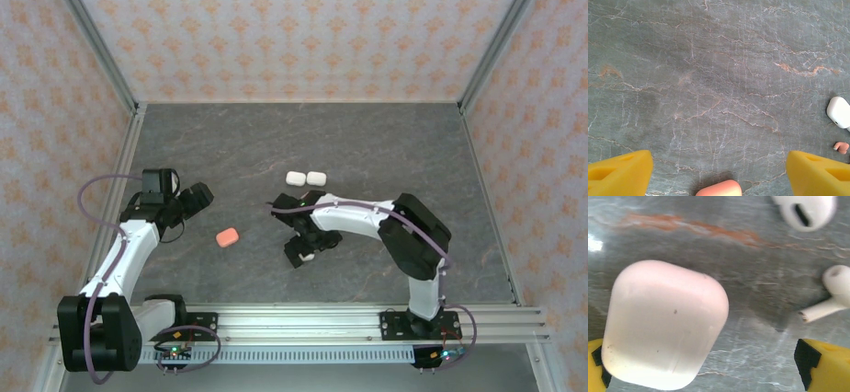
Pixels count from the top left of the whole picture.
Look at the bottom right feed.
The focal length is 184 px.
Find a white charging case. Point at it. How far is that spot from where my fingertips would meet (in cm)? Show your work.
Where the fingertips would meet: pixel (706, 346), depth ≈ 9.3 cm
White charging case: pixel (663, 324), depth ≈ 6.5 cm
Forward = object depth - fingertip depth = 6.5 - 9.3 = -2.8 cm
Right of the fingertips ≈ -1.5 cm
Down from the fingertips ≈ -1.9 cm
Straight-line distance = √(forward² + right² + down²) = √((-2.8)² + (-1.5)² + (-1.9)²) = 3.7 cm
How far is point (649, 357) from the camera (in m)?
0.071
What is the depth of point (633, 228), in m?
0.068
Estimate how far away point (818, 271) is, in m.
0.082
